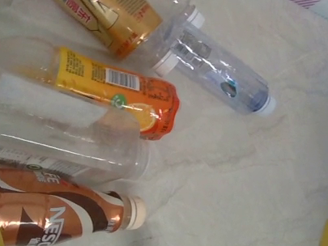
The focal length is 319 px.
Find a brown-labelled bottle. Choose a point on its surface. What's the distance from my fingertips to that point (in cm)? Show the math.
Where the fingertips would meet: at (160, 236), depth ≈ 9.3 cm
Brown-labelled bottle: at (33, 216), depth ≈ 22.7 cm
Ahead = object depth − fingertip depth = 22.7 − 9.3 = 13.4 cm
Right of the fingertips ≈ -9.0 cm
Down from the fingertips ≈ 3.7 cm
Total distance = √(ahead² + right² + down²) = √(13.4² + (-9.0)² + 3.7²) = 16.6 cm
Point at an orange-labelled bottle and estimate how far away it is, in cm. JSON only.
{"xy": [90, 83], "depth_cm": 27.7}
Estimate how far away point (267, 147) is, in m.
0.46
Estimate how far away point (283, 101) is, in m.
0.51
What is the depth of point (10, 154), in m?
0.24
